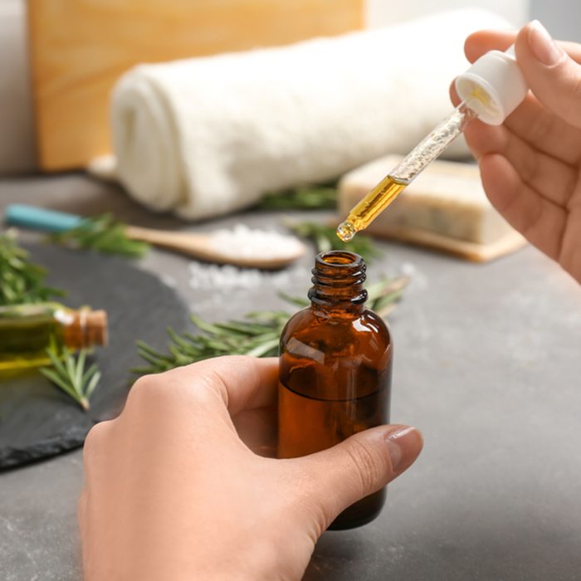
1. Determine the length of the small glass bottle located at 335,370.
92 millimeters
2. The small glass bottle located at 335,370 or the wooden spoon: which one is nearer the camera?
The small glass bottle
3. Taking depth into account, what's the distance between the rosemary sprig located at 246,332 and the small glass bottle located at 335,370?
136 millimeters
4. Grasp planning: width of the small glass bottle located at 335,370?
36 millimeters
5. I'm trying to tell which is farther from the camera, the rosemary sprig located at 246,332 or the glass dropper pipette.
The rosemary sprig
